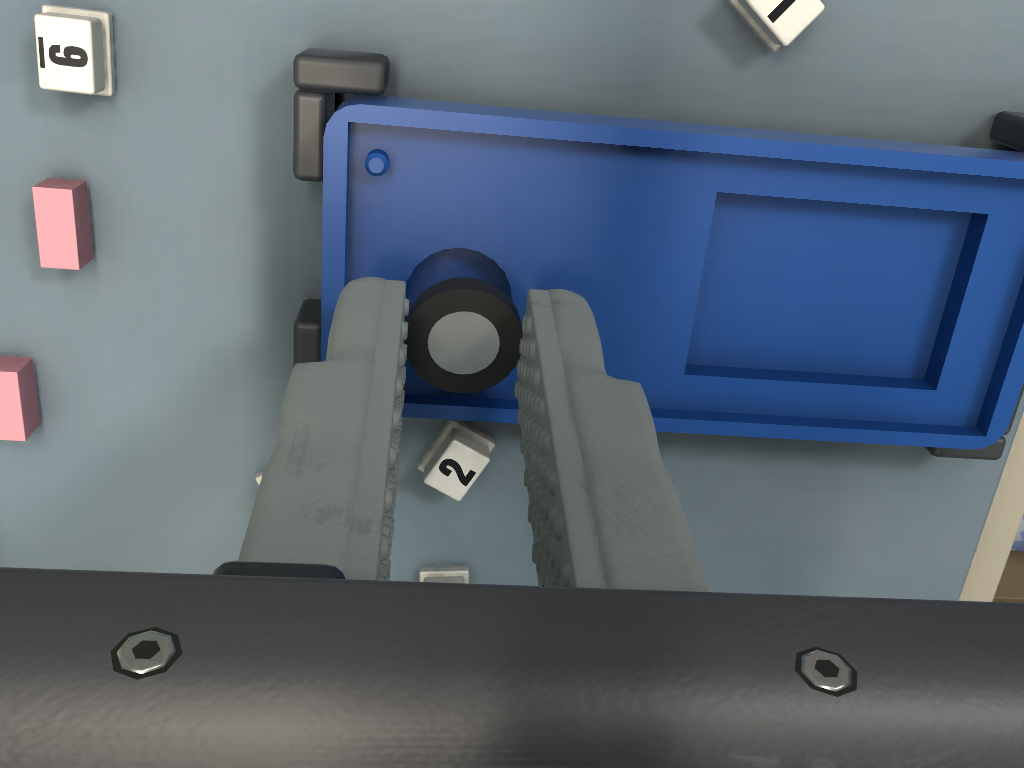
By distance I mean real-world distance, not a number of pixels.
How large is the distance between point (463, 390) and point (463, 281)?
2.0 cm

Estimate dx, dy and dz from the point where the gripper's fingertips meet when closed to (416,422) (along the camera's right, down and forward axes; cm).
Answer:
(-1.3, 1.7, 4.7)

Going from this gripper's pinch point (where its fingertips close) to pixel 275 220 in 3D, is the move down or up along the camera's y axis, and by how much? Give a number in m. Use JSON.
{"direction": "up", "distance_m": 0.024}

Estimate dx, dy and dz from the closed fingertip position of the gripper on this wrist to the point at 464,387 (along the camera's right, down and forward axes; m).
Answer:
(0.000, 0.009, 0.003)

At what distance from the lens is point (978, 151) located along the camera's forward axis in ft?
0.586

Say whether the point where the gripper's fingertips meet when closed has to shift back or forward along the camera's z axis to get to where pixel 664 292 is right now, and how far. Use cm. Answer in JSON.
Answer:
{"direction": "forward", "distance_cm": 1.9}

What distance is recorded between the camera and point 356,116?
16.2 cm

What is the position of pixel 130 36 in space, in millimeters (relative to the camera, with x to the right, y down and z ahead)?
(-70, -63, 175)

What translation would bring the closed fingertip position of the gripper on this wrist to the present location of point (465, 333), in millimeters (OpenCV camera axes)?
(1, 0, -3)

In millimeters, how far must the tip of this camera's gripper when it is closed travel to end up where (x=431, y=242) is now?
23

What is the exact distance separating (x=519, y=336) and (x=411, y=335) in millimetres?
18

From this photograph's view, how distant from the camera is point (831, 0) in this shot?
18.0 cm

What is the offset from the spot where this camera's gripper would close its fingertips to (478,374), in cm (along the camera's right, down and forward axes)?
(0.3, 0.7, 0.2)

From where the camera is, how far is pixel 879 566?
0.234 m

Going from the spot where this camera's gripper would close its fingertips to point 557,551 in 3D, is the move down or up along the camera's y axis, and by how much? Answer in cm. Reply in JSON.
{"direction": "down", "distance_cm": 2.8}

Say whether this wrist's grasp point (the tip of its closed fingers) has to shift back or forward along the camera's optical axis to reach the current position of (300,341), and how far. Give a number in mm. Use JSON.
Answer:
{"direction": "forward", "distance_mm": 22}

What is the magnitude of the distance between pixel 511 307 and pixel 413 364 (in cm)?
2.0

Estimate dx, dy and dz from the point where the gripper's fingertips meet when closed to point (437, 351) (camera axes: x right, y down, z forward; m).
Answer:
(-0.004, 0.003, -0.001)

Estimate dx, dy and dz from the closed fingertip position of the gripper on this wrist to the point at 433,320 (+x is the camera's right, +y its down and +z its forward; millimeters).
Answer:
(-5, -2, -4)

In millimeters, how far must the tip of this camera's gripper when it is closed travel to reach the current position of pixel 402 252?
24
